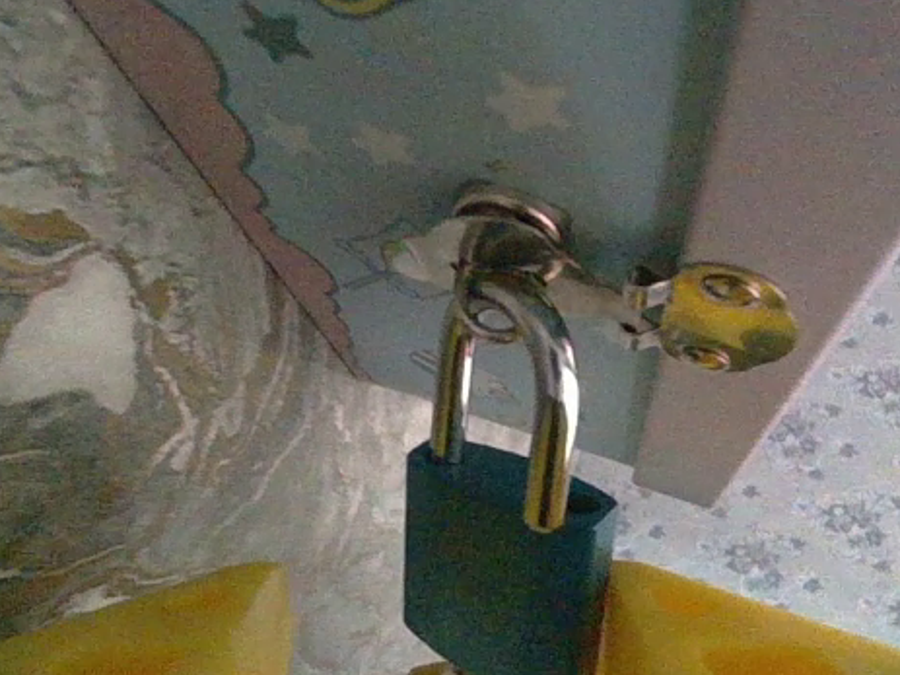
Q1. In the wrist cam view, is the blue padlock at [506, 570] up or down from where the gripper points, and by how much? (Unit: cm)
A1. Up 0.8 cm

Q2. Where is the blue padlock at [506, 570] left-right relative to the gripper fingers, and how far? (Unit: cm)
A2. Right 0.8 cm

